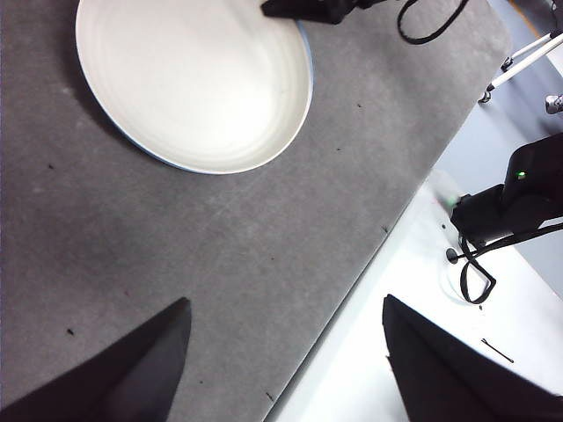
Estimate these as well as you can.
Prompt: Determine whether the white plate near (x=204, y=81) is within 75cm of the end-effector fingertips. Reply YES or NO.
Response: YES.

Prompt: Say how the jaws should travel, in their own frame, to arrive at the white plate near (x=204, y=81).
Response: Left 8.2cm / up 5.3cm / forward 30.3cm.

